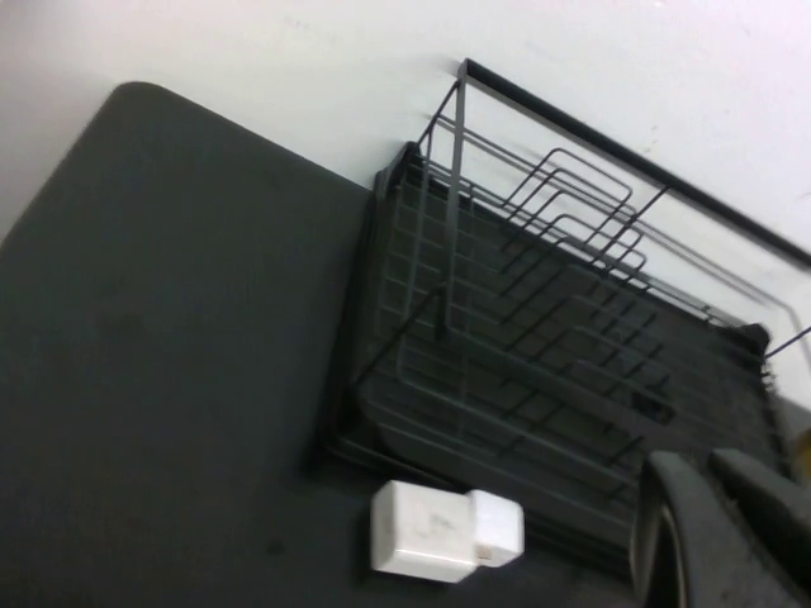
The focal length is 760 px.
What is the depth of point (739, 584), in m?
0.077
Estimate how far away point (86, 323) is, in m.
0.469
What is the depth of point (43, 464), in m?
0.399
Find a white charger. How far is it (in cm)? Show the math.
Position in the image: (435, 535)
Opposite edges: (372, 526), (523, 543)
Size in pixels = √((523 - 372)² + (543 - 526)²) = 152 px
Real size ≈ 9.8 cm
Distance from the camera = focal length × real size / size in pixels = 760 × 9.8 / 152 = 49.0 cm
